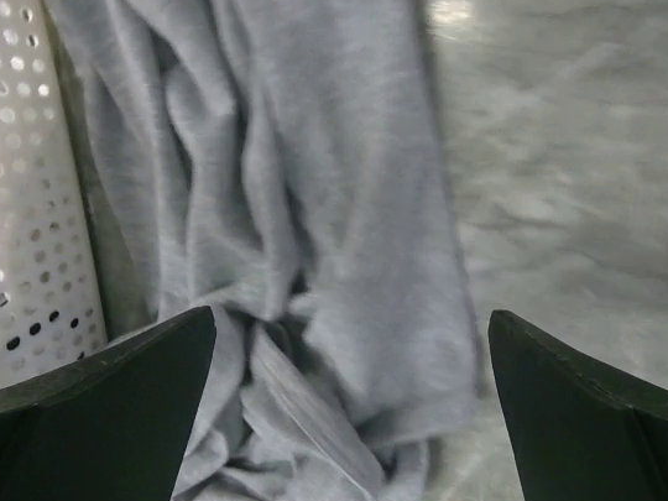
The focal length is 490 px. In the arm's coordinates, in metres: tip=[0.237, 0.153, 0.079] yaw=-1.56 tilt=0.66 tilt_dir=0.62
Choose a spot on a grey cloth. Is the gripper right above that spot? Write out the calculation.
Grey cloth: at (266, 150)
Where the gripper would land: (420, 253)
Error right in the image: about -0.051 m
Error up in the image: about 0.046 m
Image right, in the arm's axes = (cos(yaw), sin(yaw)) = (cos(-1.56), sin(-1.56)) = (0.011, -1.000)
Image up, in the arm's axes = (-sin(yaw), cos(yaw)) = (1.000, 0.011)
Move = error right * image right + error up * image up = -0.051 * (0.011, -1.000) + 0.046 * (1.000, 0.011) = (0.045, 0.052) m
Target = tip + move = (0.237, 0.153) + (0.045, 0.052) = (0.282, 0.205) m
Distance to move = sqrt(0.045^2 + 0.052^2) = 0.069 m
Lined up (within 0.02 m)? 0.069 >= 0.02, so no
